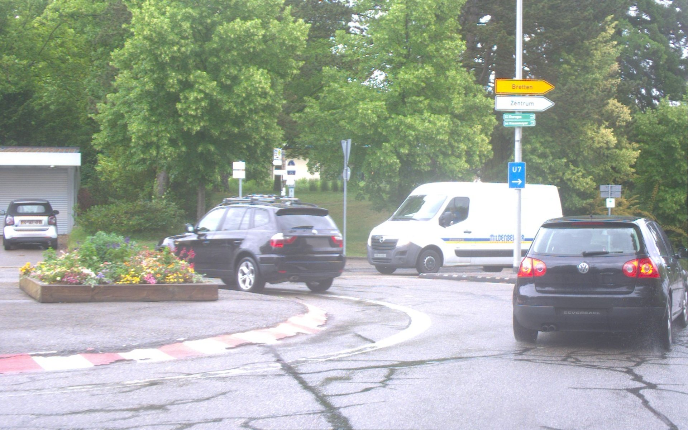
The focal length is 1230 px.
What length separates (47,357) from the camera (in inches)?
462

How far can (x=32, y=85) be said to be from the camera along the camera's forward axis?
195ft

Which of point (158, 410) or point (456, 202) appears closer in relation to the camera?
point (158, 410)

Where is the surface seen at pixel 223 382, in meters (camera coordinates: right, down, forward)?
(-1.05, 1.51, 10.88)

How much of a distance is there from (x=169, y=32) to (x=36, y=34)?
29710mm

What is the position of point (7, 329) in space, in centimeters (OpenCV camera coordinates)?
(-372, 131, 1367)

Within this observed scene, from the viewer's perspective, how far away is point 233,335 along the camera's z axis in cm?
1365

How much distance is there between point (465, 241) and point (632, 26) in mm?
27342

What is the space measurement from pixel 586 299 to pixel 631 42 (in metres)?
43.4

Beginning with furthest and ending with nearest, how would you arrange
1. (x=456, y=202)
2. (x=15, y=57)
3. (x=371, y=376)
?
1. (x=15, y=57)
2. (x=456, y=202)
3. (x=371, y=376)

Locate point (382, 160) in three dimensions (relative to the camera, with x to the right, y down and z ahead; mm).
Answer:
(1312, -1620, 39927)

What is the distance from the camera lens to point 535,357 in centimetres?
1280

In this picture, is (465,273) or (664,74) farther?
(664,74)

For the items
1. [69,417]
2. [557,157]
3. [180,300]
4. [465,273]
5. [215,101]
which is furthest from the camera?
[557,157]

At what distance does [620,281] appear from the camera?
1282 cm

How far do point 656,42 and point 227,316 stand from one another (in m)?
41.8

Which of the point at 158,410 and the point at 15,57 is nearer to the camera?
the point at 158,410

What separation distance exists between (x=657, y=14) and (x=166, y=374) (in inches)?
2106

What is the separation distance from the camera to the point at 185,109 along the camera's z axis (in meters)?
37.4

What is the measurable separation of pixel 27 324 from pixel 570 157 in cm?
3445

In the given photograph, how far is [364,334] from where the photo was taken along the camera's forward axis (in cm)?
1494

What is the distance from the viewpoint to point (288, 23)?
125 feet

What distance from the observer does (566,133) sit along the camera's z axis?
46.5 meters
